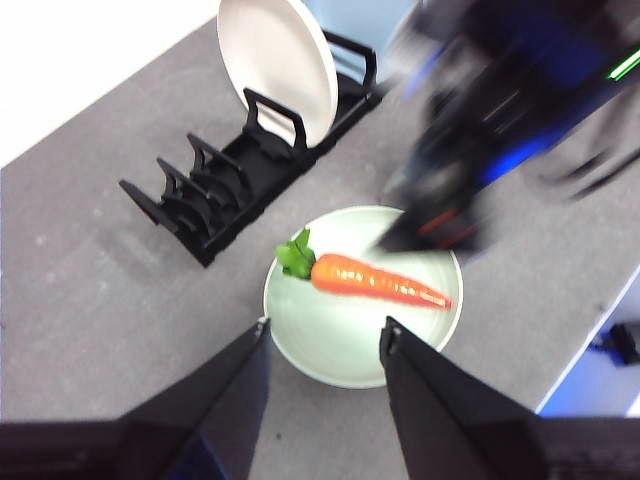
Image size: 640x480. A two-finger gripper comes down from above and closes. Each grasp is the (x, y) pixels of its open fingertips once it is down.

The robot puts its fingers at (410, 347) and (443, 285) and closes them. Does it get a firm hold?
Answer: No

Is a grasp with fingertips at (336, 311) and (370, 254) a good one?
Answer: Yes

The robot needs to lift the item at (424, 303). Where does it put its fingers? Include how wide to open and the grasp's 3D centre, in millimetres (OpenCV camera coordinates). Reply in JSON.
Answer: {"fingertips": [[359, 306], [366, 258]], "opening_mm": 58, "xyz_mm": [38, 43, 482]}

